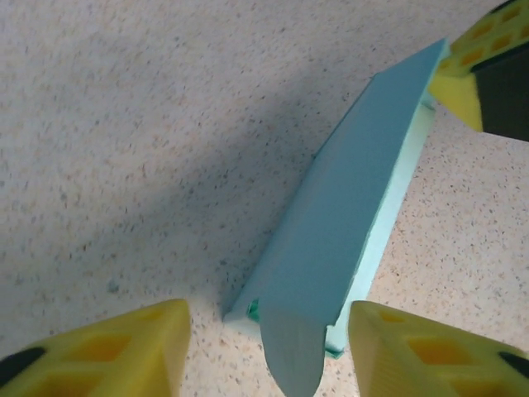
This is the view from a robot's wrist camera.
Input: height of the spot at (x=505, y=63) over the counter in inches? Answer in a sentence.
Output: Its height is 6.1 inches.
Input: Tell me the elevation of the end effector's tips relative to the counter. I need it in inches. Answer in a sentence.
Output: The drop is 5.2 inches.
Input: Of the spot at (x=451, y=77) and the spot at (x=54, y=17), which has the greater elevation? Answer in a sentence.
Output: The spot at (x=451, y=77) is higher.
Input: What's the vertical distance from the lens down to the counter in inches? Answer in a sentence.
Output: It's 9.0 inches up.
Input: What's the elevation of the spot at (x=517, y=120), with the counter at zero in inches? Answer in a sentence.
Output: It's 5.4 inches up.
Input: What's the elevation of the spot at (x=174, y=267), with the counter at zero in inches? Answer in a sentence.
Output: Its height is 0.0 inches.
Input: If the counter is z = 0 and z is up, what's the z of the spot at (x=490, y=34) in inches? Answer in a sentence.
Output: Its height is 5.8 inches.
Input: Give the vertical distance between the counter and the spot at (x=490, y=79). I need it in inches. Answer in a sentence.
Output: It's 5.7 inches up.
